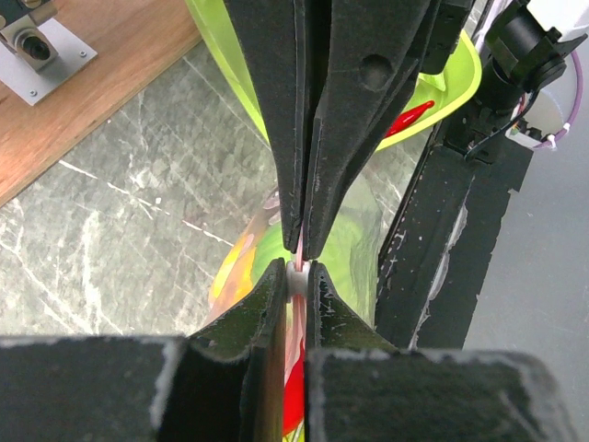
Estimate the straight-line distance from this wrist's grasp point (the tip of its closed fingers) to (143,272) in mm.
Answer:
339

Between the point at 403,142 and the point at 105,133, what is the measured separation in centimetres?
36.5

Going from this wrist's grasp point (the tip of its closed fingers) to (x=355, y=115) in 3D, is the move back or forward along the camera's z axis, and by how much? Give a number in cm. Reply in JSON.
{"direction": "back", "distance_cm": 4.5}

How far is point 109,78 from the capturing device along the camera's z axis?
1.633ft

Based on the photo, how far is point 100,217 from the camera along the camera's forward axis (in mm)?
458

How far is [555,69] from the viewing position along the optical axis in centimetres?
39.4

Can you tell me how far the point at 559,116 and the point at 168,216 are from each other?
524mm

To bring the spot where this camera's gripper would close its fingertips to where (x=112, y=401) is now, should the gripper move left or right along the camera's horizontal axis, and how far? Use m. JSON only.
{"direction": "left", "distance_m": 0.017}

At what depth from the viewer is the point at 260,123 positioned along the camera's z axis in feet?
1.324

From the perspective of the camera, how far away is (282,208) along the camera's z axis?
0.450ft

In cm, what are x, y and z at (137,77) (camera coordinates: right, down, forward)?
(-19.3, -17.7, 50.1)

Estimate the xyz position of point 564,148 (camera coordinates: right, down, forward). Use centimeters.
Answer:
(35.9, -9.6, 50.3)

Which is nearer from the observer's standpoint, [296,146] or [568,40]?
[296,146]

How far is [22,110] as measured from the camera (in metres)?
0.479

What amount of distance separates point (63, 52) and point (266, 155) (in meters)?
0.277

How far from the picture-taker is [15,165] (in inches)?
18.06

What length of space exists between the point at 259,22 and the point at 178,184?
0.398 m

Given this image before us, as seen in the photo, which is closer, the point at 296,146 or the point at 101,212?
the point at 296,146

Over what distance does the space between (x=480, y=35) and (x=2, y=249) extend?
2.170 ft

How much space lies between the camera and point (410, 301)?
1.435ft

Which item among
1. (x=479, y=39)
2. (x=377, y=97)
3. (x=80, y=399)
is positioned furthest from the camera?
(x=479, y=39)

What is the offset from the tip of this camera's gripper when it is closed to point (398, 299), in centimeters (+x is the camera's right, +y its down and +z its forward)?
(11.3, 7.0, 28.9)

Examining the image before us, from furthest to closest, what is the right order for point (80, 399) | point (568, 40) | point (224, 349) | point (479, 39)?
point (479, 39), point (568, 40), point (224, 349), point (80, 399)

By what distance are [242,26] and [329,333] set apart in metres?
0.075

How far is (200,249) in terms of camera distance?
0.451 meters

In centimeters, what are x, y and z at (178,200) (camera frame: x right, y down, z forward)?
(-13.3, -2.4, 46.7)

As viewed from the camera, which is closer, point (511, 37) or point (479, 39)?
point (511, 37)
